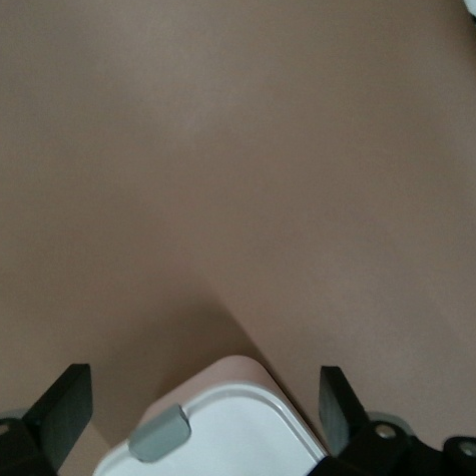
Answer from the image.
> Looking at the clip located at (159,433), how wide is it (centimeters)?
Approximately 3.7 centimetres.
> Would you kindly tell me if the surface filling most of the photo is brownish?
Yes, it is.
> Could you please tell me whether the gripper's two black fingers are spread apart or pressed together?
The two black fingers are spread apart.
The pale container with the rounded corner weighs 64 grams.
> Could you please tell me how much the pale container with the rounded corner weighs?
64 grams
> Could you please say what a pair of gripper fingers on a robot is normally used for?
Grasping and holding objects
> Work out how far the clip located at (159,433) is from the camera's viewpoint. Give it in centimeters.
Approximately 37.7 centimetres.
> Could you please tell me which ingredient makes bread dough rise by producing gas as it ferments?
Yeast
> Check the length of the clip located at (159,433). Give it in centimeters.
Approximately 6.9 centimetres.
